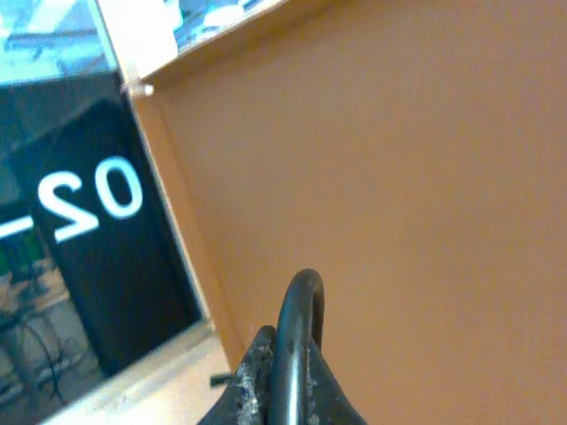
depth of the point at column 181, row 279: 66.8 centimeters
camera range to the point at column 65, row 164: 53.3 centimeters
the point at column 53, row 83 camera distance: 51.9 centimeters
